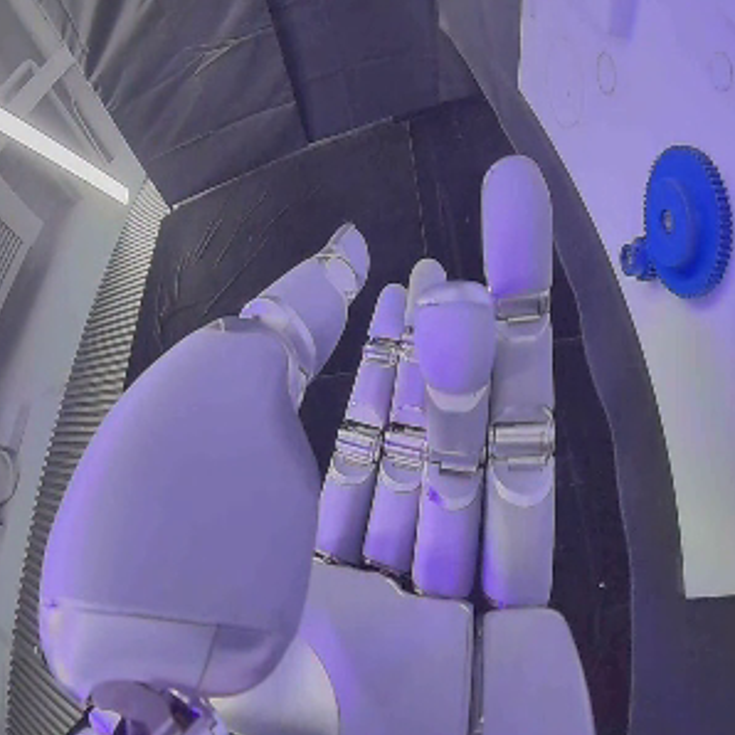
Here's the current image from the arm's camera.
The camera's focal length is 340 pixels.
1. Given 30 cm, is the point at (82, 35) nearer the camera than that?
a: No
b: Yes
a
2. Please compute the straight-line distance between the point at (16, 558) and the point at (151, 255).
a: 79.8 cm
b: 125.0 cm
b
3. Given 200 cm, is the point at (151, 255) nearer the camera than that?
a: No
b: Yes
b
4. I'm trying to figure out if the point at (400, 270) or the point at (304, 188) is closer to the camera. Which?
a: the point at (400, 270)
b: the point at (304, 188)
a
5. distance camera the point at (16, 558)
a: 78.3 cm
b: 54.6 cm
a
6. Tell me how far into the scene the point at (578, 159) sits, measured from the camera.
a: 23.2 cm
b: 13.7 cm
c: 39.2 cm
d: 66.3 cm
a
